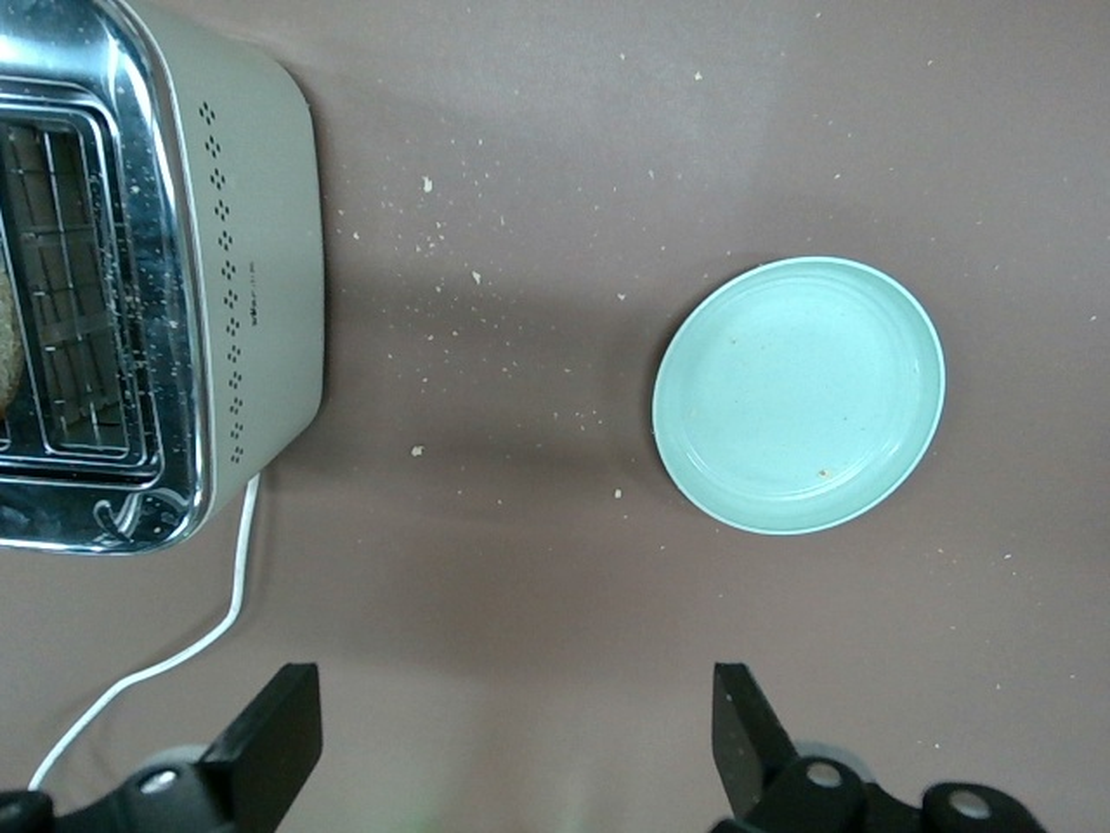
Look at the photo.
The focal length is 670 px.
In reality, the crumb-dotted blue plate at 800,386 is 20.3 cm wide.
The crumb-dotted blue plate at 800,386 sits 47.5 cm from the camera.
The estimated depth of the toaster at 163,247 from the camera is 26.8 cm.
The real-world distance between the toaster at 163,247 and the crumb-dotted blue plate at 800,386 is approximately 39.1 cm.
